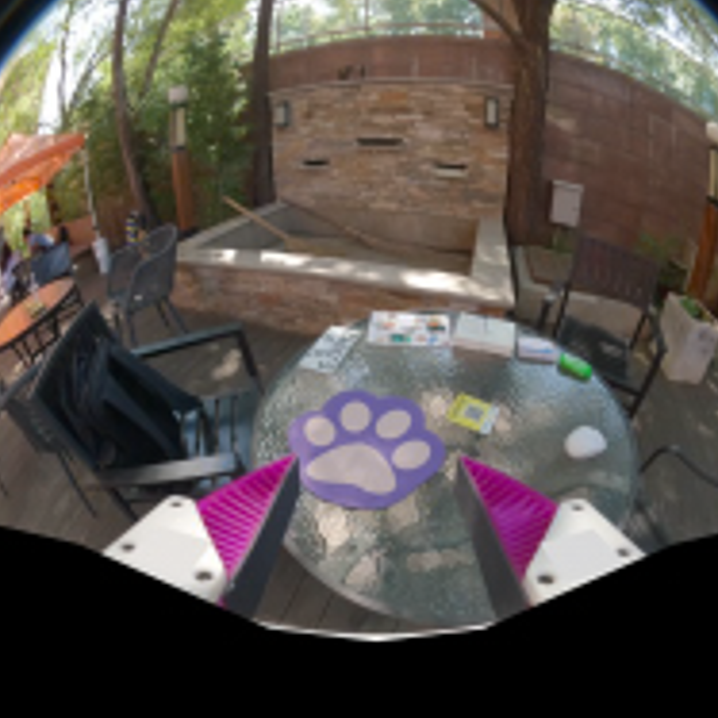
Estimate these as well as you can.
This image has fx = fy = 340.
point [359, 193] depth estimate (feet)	10.8
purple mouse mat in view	Yes
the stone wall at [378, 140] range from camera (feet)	9.4
